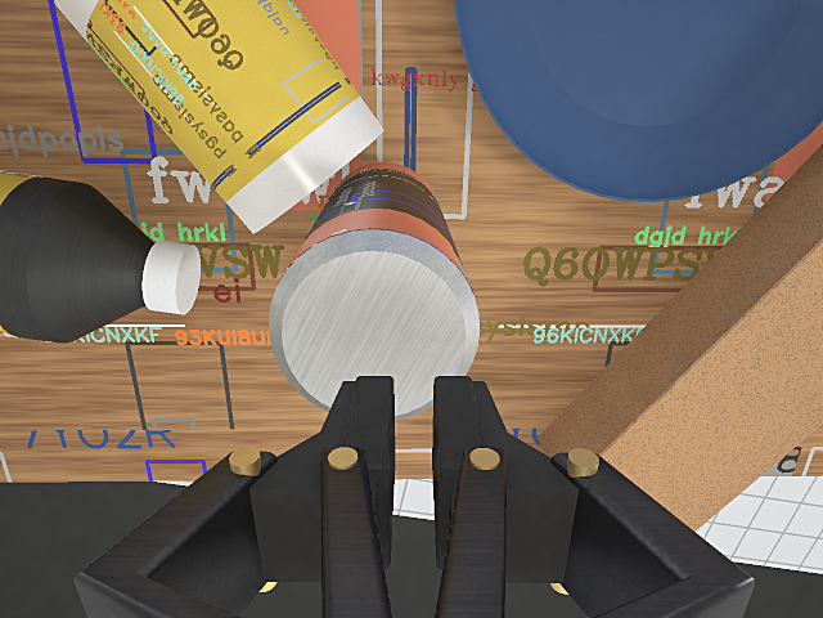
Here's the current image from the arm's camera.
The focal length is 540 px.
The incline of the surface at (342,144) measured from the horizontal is 38 degrees.
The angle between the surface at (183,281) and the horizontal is 90 degrees.
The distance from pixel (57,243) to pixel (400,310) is 14.7cm.
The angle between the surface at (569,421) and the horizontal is 90 degrees.
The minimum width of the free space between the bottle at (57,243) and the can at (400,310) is 5.4cm.
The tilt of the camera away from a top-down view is 22 degrees.
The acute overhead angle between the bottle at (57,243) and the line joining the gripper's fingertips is 9 degrees.
